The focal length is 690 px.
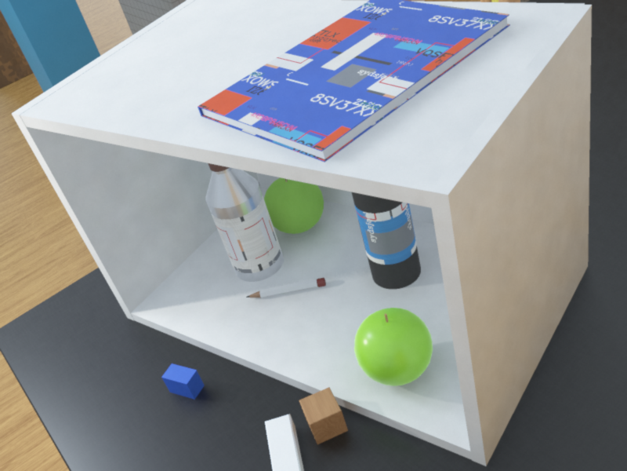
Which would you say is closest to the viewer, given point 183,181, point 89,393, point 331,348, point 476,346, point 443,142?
point 443,142

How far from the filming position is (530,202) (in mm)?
581

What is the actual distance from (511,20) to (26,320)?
73.9cm

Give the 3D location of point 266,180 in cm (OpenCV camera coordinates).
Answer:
(-7.0, -8.2, 104.1)

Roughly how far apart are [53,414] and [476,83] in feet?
1.983

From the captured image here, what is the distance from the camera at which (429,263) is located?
2.752 feet

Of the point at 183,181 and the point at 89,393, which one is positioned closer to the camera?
the point at 89,393

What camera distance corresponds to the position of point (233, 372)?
0.794 meters

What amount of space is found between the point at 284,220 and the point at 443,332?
0.878 feet

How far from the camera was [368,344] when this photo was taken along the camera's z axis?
0.675m

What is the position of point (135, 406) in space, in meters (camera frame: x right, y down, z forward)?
(-0.203, 0.195, 0.789)

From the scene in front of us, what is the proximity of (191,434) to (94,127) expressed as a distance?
33.5 centimetres

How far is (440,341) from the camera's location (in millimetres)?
740

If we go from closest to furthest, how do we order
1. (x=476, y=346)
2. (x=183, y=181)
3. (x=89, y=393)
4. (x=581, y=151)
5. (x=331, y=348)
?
1. (x=476, y=346)
2. (x=581, y=151)
3. (x=331, y=348)
4. (x=89, y=393)
5. (x=183, y=181)

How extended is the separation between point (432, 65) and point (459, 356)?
0.237 metres

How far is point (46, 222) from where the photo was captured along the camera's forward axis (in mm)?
2431

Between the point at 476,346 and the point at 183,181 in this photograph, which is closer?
the point at 476,346

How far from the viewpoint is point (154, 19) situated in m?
2.679

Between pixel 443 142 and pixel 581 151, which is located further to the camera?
pixel 581 151

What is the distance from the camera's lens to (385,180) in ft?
1.555

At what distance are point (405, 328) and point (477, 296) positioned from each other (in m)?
0.158

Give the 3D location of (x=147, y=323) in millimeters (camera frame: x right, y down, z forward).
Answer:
(-213, 112, 886)

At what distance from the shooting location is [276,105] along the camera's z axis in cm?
57.6
